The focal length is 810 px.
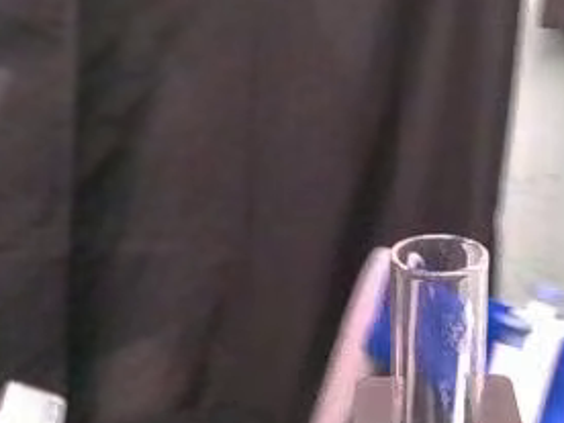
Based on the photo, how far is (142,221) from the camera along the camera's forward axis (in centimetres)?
85.7

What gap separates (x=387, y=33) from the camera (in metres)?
0.900

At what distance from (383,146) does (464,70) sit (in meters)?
0.130

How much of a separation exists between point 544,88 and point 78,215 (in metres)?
0.546

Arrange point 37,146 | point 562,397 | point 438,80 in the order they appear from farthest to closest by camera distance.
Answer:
point 438,80 → point 37,146 → point 562,397

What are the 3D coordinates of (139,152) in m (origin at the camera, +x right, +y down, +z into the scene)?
(-0.142, -0.061, 0.835)

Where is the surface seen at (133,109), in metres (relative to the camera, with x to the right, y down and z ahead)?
(-0.146, -0.103, 0.821)

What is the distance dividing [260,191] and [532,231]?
13.35 inches

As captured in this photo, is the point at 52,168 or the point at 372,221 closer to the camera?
the point at 52,168

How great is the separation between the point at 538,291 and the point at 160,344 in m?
0.448

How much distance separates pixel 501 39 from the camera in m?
0.914

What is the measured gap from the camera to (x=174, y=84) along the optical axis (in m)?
0.833

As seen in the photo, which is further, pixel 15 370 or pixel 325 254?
pixel 325 254

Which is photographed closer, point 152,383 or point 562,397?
point 562,397

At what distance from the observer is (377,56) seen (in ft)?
2.958

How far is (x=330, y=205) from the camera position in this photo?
3.044 feet

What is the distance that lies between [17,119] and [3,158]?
0.124ft

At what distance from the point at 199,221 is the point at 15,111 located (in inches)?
8.83

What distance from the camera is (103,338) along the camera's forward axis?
2.866ft

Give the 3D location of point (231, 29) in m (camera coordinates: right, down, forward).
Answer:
(-0.052, -0.191, 0.842)

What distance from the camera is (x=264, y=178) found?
2.948 feet

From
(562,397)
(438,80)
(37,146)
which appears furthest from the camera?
(438,80)

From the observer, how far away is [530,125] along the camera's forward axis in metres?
0.956
